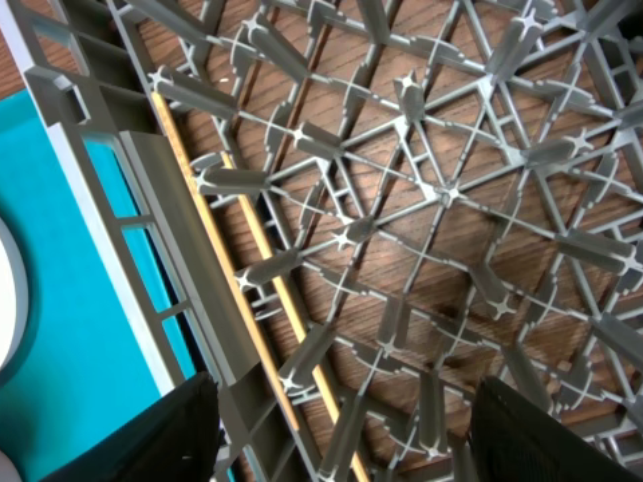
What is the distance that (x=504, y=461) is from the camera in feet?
0.252

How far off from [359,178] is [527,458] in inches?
8.72

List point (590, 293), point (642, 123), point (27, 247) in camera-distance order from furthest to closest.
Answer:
point (27, 247)
point (590, 293)
point (642, 123)

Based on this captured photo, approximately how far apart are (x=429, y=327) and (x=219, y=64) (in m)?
0.224

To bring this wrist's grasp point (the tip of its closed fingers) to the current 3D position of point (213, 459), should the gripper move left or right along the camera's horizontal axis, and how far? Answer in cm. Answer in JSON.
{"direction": "left", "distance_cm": 2.8}

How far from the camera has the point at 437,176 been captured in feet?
0.846

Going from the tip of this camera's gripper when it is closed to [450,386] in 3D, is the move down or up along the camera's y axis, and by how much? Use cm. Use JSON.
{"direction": "down", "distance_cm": 5.9}

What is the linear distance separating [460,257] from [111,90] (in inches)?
9.16

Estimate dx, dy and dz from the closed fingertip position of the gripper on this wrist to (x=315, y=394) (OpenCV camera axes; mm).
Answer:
(-8, 69, 198)

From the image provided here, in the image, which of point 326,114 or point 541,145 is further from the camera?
point 326,114

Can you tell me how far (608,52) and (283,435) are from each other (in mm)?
305

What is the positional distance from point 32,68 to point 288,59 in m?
0.125

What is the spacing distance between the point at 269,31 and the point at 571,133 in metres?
0.175

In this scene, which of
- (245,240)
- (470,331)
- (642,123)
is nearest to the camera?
(642,123)

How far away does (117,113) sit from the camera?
264 mm

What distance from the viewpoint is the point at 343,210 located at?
10.81 inches

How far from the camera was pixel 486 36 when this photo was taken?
0.247 meters

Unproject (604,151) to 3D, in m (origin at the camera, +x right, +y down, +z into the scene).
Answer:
(0.158, -0.049, 0.232)

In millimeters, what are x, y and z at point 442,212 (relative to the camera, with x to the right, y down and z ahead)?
(75, -18, 263)

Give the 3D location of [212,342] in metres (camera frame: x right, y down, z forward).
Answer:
(-0.062, 0.058, 0.253)

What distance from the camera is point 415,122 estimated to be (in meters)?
0.254

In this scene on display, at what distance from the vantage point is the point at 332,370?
0.971 feet

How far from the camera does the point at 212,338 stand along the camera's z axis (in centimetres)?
25.3

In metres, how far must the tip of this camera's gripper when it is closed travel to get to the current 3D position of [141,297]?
0.151

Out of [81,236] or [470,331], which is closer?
[470,331]

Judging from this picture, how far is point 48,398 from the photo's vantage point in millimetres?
356

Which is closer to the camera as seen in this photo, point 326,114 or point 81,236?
point 326,114
